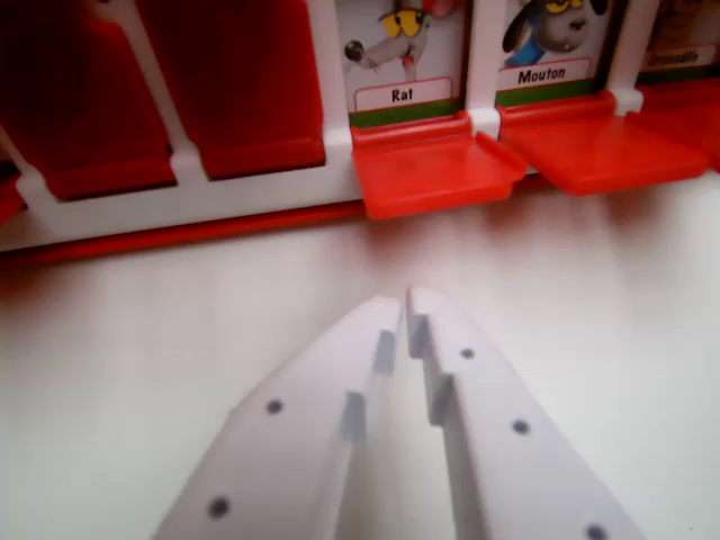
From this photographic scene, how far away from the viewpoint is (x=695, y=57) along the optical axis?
8.7cm

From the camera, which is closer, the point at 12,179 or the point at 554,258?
the point at 12,179

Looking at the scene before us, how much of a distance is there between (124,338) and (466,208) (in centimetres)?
9.2

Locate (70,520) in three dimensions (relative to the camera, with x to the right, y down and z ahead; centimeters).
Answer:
(-7.0, 6.3, 9.1)

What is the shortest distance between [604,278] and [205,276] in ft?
0.337

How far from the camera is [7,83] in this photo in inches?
2.62

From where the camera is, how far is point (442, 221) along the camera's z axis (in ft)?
0.337

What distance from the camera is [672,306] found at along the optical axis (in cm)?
10.1

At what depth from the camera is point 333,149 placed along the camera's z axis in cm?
8.2

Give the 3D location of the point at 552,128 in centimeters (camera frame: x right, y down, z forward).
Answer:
(3.9, -2.7, 8.1)

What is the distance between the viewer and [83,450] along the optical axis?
93mm

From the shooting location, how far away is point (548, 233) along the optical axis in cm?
10.3

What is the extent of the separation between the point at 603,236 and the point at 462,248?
0.037m

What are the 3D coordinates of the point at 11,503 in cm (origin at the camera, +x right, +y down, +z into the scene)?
(-8.5, 5.9, 9.1)

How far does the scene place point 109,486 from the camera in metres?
0.092

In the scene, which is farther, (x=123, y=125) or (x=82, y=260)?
(x=82, y=260)

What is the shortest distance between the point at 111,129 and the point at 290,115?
34mm

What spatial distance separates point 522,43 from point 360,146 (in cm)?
4.0

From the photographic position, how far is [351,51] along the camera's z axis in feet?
0.251

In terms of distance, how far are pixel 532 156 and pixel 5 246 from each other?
0.113 m

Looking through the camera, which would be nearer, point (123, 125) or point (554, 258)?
point (123, 125)
